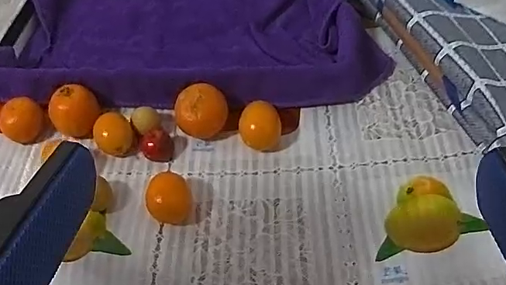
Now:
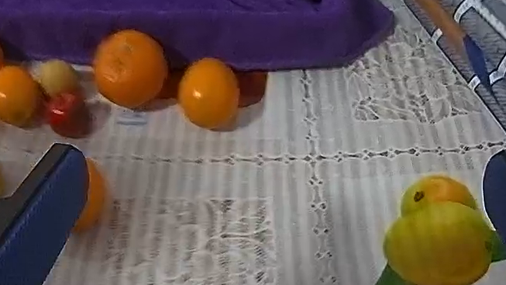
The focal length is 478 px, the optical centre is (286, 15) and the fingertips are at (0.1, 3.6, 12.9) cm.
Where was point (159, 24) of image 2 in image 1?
[221, 77]
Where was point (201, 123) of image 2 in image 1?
[255, 146]
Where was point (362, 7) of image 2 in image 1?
[367, 57]
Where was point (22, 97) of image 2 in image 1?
[120, 135]
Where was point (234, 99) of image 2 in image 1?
[278, 129]
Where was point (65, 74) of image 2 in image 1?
[151, 116]
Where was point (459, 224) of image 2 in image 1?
[438, 208]
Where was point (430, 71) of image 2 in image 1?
[419, 102]
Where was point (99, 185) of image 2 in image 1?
[186, 194]
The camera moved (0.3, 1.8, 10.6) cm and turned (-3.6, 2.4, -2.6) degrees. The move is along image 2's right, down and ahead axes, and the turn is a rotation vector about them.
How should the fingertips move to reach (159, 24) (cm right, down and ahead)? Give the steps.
Same point in image 1: (221, 77)
Lens distortion: small
Corrected for the turn = (221, 77) rotated by (3.6, -2.4, 2.6) degrees = (199, 44)
Parallax in x = 199 - 159 = 40 px
Pixels from centre = 199 - 286 = -87 px
Depth = (focal length * move right - pixels from centre * move ahead) / parallax = (478 * 0.3 - (-87) * 10.6) / 40 = (143.4 - (-922.2)) / 40 = 1065.6 / 40 = 26.6 cm
Right of the camera ~ -7.2 cm
Down from the camera ~ 0.5 cm
From the fingertips = (right, down, depth) - fingertips = (-7.2, 0.5, 26.6) - (0.1, 3.6, 12.9) = (-7.3, -3.1, 13.7) cm
If I closed now, would that point be between the fingertips? no
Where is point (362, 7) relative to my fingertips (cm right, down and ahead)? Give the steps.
Same point in image 1: (367, 57)
Lens distortion: small
Corrected for the turn = (367, 57) rotated by (3.6, -2.4, 2.6) degrees = (345, 30)
Parallax in y = 30 - 7 = 23 px
Pixels from centre = 30 - 15 = 15 px
Depth = (focal length * move down - pixels from centre * move ahead) / parallax = (478 * 1.8 - 15 * 10.6) / 23 = (860.4 - 159) / 23 = 701.4 / 23 = 30.5 cm
Right of the camera = (x - centre x) * depth / focal length = (362 - 286) * 30.5 / 478 = 4.8 cm
Down from the camera = (y - centre y) * depth / focal length = (7 - 15) * 30.5 / 478 = -0.5 cm
From the fingertips = (right, down, depth) - fingertips = (4.8, -0.5, 30.5) - (0.1, 3.6, 12.9) = (4.7, -4.1, 17.6) cm
If I closed now, would that point be between the fingertips? no
